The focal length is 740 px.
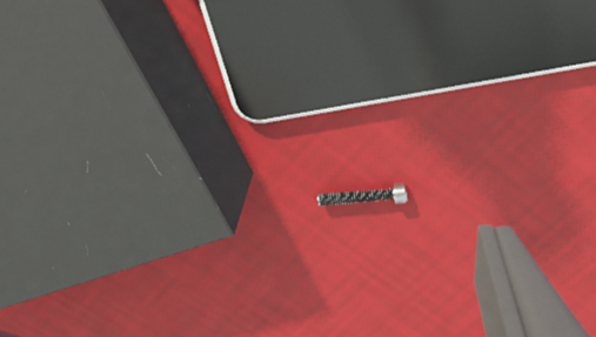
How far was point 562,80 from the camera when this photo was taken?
285 millimetres

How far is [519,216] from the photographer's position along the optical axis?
31.8cm

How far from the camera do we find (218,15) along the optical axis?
0.913ft

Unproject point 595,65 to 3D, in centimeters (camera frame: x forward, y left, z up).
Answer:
(28.0, -11.7, 4.1)

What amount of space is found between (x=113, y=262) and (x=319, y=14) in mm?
123

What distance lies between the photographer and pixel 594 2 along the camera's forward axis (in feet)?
0.85

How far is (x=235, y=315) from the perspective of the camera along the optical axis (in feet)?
1.19

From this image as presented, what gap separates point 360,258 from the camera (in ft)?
1.11

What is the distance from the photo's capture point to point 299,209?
1.076ft

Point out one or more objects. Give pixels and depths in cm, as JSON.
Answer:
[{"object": "box", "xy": [40, 136], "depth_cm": 26.5}, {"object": "bolt", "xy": [365, 196], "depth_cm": 31.3}]

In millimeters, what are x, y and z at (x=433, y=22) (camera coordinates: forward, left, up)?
(271, -50, 54)

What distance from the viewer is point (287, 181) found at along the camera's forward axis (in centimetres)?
32.1
